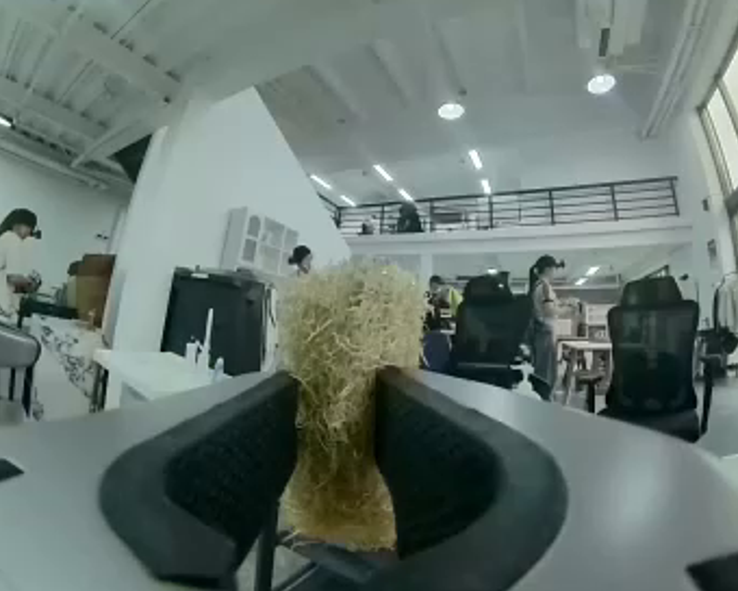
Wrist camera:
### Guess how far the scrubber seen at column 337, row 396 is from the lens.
0.11 metres

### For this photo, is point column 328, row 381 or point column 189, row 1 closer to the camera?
point column 328, row 381

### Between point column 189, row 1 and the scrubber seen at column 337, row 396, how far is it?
2.39 metres

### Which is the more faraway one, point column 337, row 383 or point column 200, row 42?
point column 200, row 42

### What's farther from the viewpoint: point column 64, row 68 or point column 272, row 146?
point column 272, row 146

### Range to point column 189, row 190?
2.11 metres

